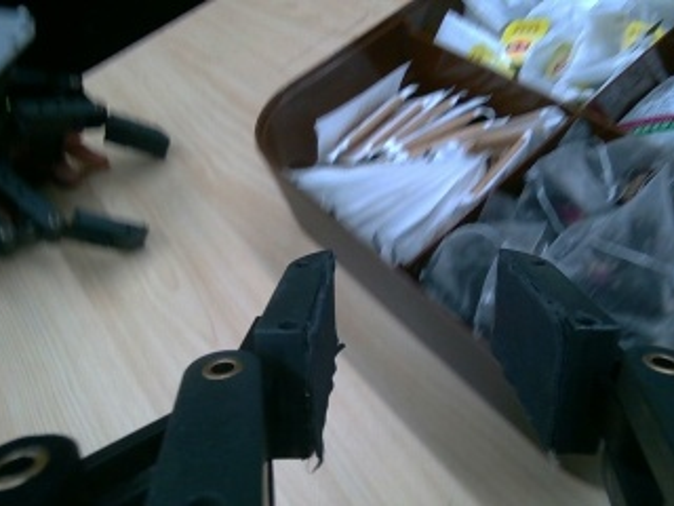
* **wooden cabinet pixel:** Wooden cabinet not visible
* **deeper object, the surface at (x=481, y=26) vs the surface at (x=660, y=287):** The surface at (x=481, y=26)
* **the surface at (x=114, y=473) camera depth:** 6.4 centimetres
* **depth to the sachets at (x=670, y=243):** 16.1 centimetres
